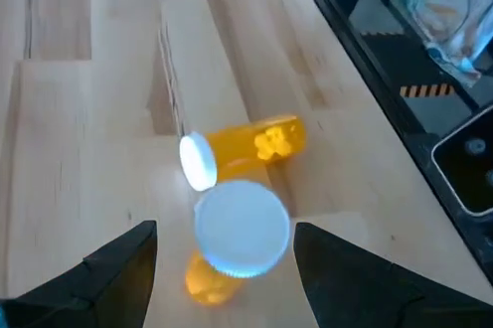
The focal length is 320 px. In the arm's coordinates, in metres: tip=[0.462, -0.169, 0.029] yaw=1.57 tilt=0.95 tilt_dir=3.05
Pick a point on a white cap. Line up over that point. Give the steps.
White cap: pixel (242, 217)
Where the gripper would land: (232, 237)
Gap right in the picture ≈ -0.003 m
Gap up in the picture ≈ -0.006 m, ignoring height (the point only appears above the landing spot because of the viewpoint)
Picture right, in the arm's axes = (cos(yaw), sin(yaw)) = (cos(1.57), sin(1.57)) = (0.001, 1.000)
Picture up, in the arm's axes = (-sin(yaw), cos(yaw)) = (-1.000, 0.001)
Move = gap right × picture right + gap up × picture up = -0.003 × (0.001, 1.000) + (-0.006) × (-1.000, 0.001) = (0.006, -0.003) m
Target = tip + move = (0.462, -0.169) + (0.006, -0.003) = (0.468, -0.172) m
Length of the move = √(0.006² + (-0.003)²) = 0.007 m
Lined up already (within 0.02 m)? 0.007 < 0.02, so yes
